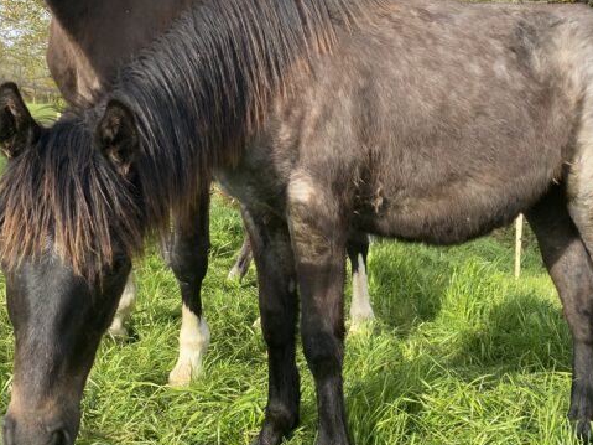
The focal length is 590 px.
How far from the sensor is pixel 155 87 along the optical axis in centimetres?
218

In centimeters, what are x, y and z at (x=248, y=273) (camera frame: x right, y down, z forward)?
(-47, 51, 587)

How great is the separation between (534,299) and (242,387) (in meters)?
2.69

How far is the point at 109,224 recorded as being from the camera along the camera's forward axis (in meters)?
1.82

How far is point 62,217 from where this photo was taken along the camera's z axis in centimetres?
174

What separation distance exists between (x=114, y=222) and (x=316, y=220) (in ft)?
2.77

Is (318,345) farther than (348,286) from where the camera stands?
No

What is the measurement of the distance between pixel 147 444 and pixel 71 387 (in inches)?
39.8

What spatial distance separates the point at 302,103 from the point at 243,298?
2.75 m

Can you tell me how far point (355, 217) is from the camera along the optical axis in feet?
8.73

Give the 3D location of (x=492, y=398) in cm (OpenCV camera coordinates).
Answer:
(105, 94, 303)

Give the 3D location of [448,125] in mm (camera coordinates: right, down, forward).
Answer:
(671, -422, 2587)

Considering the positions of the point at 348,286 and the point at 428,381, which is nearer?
the point at 428,381

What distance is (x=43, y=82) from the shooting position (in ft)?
81.2

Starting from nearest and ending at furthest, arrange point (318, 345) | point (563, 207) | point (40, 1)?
point (318, 345) → point (563, 207) → point (40, 1)

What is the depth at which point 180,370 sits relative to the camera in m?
3.51

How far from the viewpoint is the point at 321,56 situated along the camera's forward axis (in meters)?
2.52

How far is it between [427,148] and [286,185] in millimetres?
646

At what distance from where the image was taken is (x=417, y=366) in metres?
3.52

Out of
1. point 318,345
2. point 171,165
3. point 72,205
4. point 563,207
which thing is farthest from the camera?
point 563,207

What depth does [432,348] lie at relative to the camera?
4.15 meters

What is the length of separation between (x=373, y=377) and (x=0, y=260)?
2.20m
